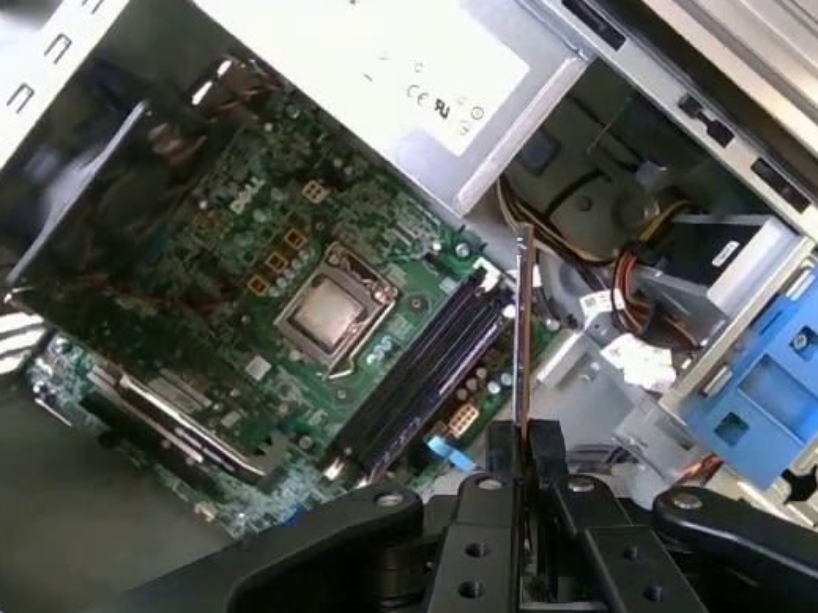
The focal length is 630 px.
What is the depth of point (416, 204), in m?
0.380
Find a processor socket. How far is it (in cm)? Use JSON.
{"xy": [344, 298], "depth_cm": 38.1}
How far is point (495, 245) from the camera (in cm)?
39.2
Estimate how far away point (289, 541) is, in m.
0.096
